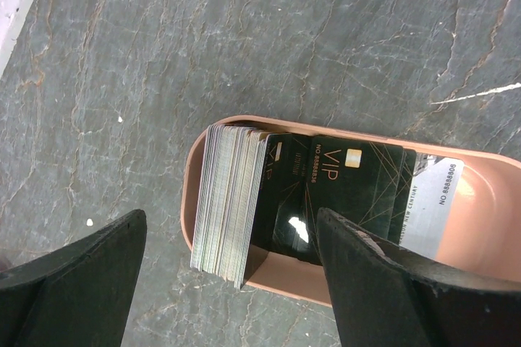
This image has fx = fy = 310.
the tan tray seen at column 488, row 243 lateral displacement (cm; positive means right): 15.0
